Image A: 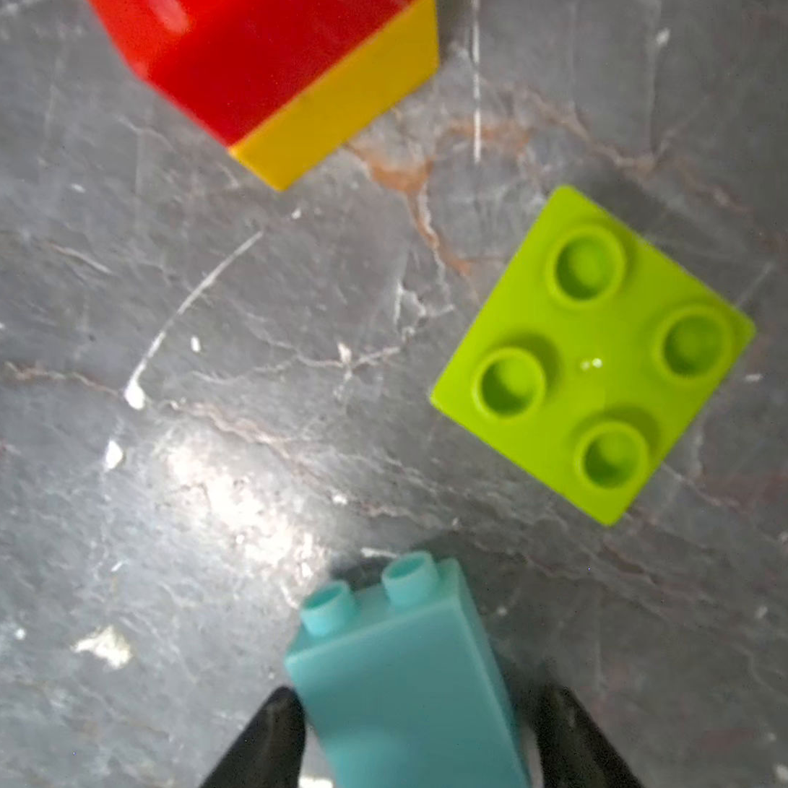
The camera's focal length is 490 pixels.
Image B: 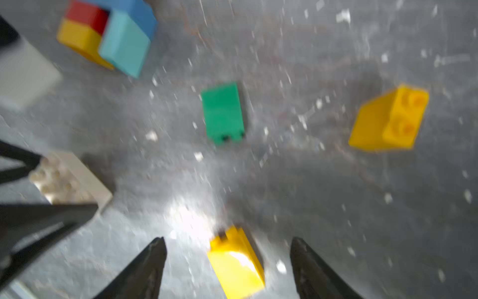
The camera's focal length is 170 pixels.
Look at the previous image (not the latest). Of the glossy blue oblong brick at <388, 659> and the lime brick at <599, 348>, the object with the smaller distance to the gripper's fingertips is the glossy blue oblong brick.
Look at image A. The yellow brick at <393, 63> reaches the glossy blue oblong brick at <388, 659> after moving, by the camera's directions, 2 mm left, 82 mm down and 12 mm forward.
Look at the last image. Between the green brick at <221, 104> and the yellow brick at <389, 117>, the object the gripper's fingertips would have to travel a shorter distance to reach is the green brick.
